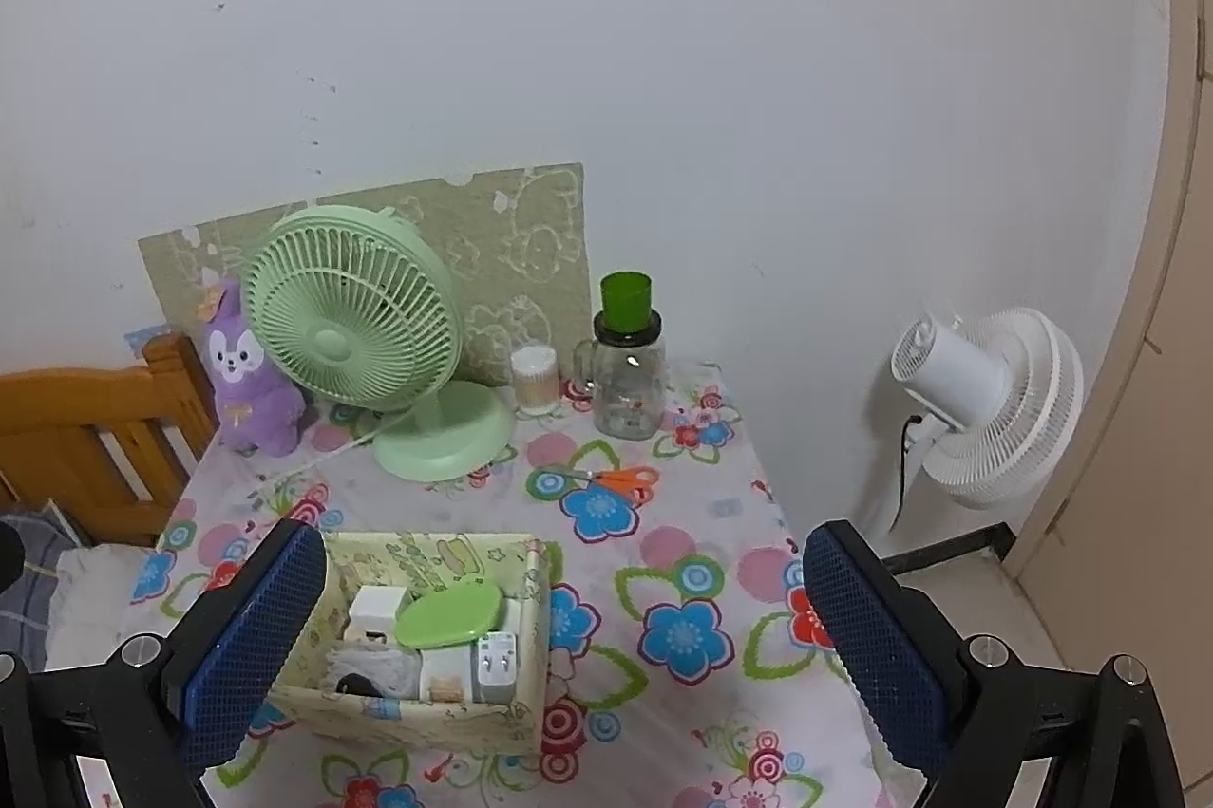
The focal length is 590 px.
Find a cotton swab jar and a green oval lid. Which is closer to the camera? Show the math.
Cotton swab jar: at (535, 379), depth ≈ 68.6 cm
Green oval lid: at (451, 614), depth ≈ 42.7 cm
Depths: 42.7 < 68.6
Answer: green oval lid
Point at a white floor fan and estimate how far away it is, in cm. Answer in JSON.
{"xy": [995, 403], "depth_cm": 60.9}
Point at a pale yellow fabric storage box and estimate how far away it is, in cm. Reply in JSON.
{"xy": [416, 722], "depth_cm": 32.5}
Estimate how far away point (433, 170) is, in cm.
62.7
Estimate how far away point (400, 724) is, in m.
0.330
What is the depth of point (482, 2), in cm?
52.5
